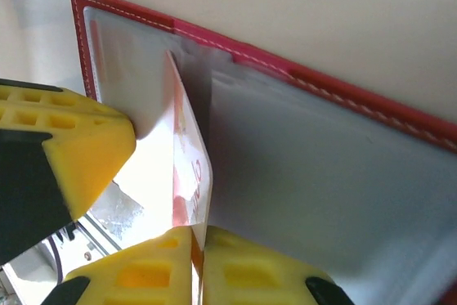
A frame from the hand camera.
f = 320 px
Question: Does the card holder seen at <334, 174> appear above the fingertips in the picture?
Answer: Yes.

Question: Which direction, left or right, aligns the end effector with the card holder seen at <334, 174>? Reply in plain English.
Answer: To line up with the card holder seen at <334, 174>, the gripper must shift right.

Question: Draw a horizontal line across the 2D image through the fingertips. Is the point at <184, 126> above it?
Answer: Yes.

